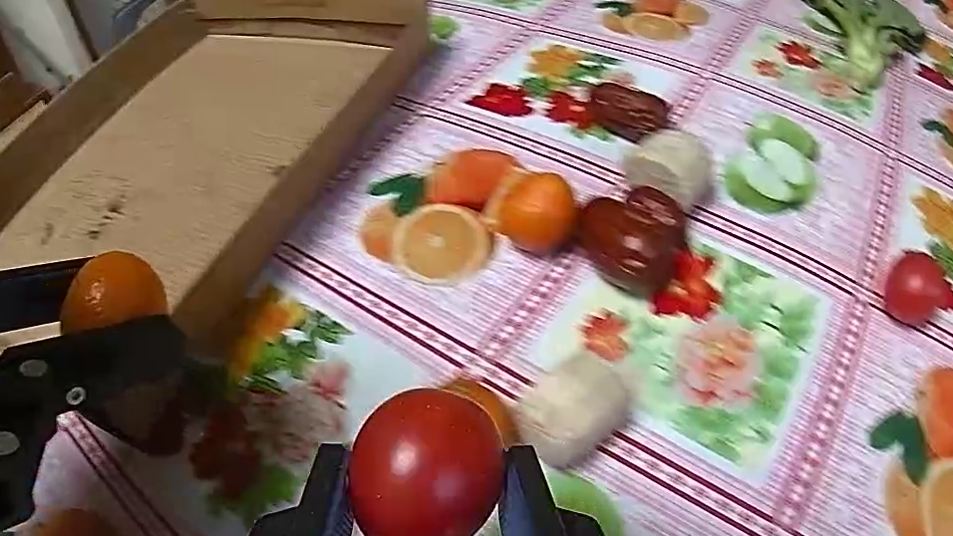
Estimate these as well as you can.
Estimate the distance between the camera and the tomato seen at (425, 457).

10.5 cm

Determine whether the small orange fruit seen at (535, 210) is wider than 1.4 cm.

yep

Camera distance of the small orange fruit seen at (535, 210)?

23.8 cm

